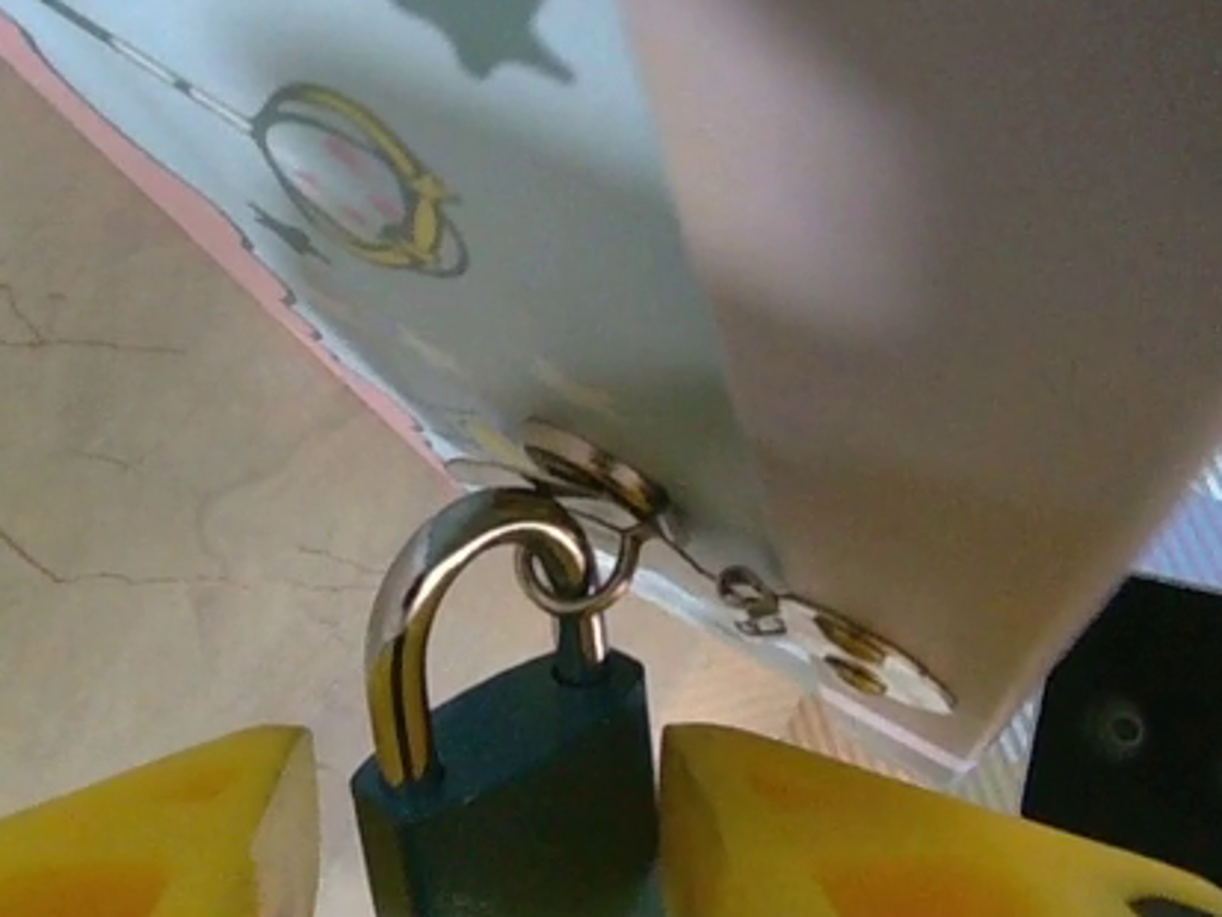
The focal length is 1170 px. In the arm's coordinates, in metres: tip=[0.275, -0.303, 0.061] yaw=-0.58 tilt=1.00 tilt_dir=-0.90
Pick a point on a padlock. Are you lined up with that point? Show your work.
Padlock: pixel (501, 803)
Going straight down, the gripper lands at: (484, 780)
Offset right in the picture ≈ -0.004 m
Offset up in the picture ≈ 0.008 m
Picture right, in the arm's axes = (cos(yaw), sin(yaw)) = (cos(-0.58), sin(-0.58)) = (0.836, -0.548)
Picture up, in the arm's axes = (-sin(yaw), cos(yaw)) = (0.548, 0.836)
Move = offset right × picture right + offset up × picture up = -0.004 × (0.836, -0.548) + 0.008 × (0.548, 0.836) = (0.001, 0.009) m
Goal = tip + move = (0.275, -0.303) + (0.001, 0.009) = (0.276, -0.294) m
Distance to move = √(0.001² + 0.009²) = 0.009 m
Lined up (within 0.02 m)? 0.009 < 0.02, so yes
